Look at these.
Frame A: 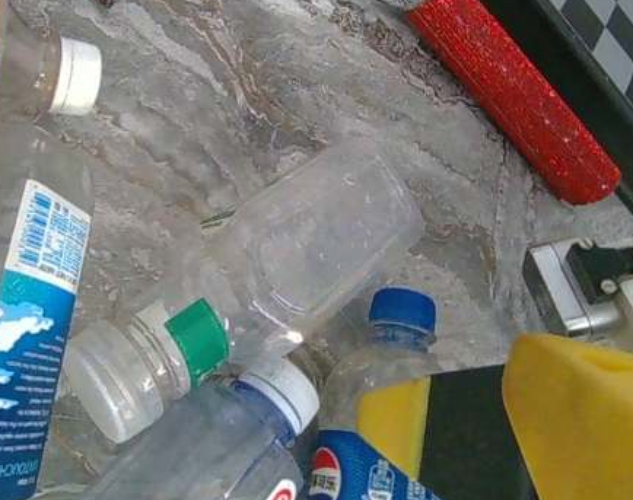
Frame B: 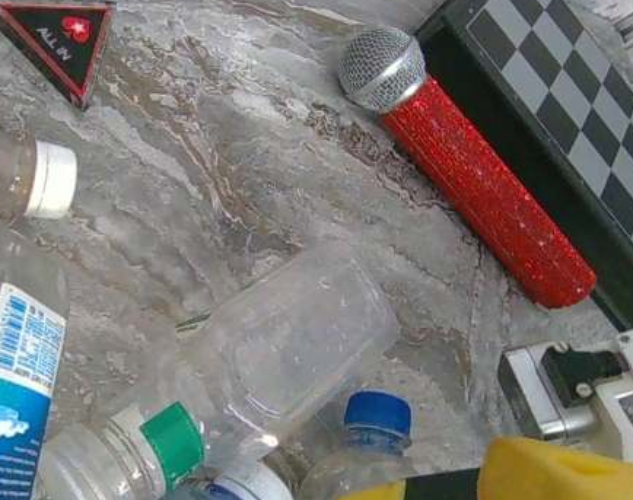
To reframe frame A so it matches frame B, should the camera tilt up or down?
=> up
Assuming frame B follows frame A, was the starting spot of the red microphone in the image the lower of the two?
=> no
